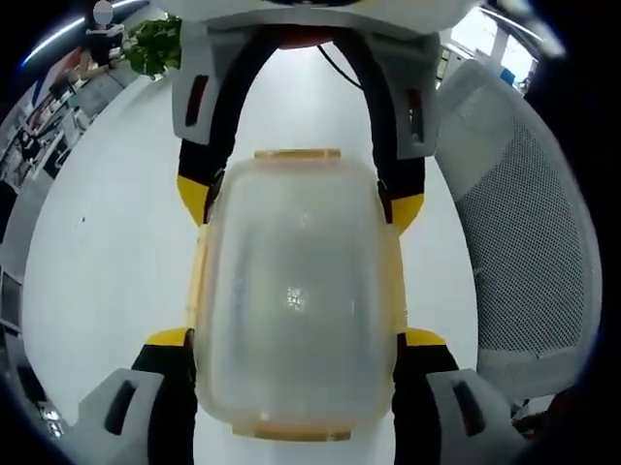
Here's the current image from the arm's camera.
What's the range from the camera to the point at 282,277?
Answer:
0.144 m
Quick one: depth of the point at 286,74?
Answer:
0.348 m
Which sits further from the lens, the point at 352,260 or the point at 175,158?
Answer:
the point at 175,158
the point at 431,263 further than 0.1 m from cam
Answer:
yes
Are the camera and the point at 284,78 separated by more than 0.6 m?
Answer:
no
